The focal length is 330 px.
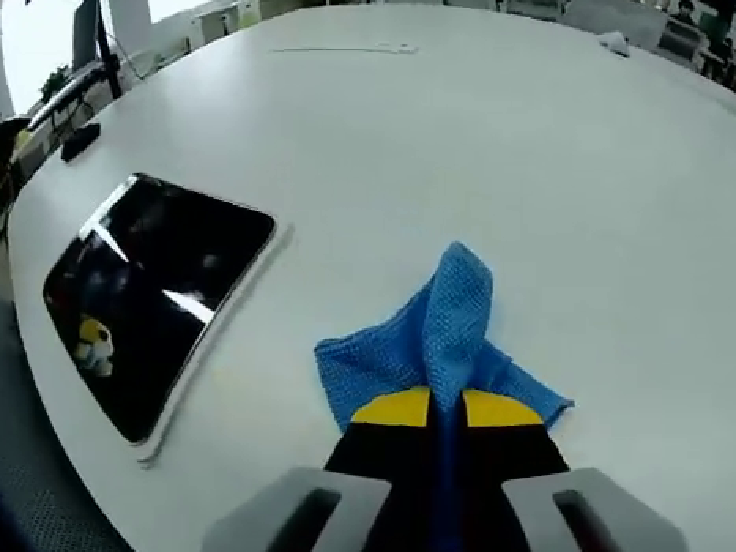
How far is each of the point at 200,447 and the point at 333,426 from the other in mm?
62

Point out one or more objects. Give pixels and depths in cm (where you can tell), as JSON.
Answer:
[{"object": "white table", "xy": [538, 126], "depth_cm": 24.2}, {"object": "mirror", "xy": [142, 292]}]

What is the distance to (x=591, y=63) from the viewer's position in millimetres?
381

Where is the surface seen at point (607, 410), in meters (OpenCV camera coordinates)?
(0.095, 0.060, 0.103)

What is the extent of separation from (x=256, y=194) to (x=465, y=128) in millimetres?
173

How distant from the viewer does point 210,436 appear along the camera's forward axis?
0.119 meters

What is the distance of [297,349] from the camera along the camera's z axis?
141mm

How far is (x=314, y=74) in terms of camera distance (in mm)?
364

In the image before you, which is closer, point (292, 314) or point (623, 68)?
point (292, 314)

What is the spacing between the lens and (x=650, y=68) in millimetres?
399

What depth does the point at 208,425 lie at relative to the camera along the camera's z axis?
123mm

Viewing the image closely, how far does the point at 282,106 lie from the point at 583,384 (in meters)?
0.346

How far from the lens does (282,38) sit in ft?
1.873

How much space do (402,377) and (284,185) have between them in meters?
0.157

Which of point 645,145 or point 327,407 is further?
point 645,145

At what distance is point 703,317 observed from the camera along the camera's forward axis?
112 millimetres

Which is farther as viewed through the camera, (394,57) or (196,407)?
(394,57)

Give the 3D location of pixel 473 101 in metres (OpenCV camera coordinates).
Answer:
(0.099, -0.170, 0.278)
